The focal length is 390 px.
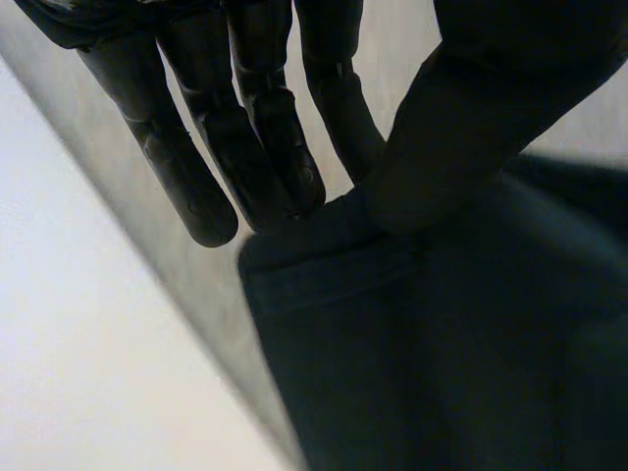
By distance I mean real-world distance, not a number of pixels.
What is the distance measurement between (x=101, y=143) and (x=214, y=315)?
32.6 cm

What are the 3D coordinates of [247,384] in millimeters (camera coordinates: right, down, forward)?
(-109, 236, 623)

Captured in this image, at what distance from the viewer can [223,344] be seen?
62.0 centimetres

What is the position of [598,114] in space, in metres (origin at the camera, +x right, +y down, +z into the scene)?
(0.425, -0.187, 0.573)

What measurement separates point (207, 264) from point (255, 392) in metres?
0.22

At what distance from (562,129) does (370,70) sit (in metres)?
0.30

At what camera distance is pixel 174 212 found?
60.6 centimetres

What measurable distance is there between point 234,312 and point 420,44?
50.2cm

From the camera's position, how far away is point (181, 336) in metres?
0.60

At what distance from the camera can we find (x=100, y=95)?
0.60 meters

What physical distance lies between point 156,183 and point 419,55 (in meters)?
0.45

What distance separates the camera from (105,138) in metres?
0.60

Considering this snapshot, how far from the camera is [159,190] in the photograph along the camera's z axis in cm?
60.5

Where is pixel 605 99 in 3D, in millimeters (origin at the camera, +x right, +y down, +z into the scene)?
(435, -208, 571)

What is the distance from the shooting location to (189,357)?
1.934 feet

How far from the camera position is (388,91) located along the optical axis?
0.58 meters

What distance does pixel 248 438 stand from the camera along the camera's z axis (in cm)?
59.7
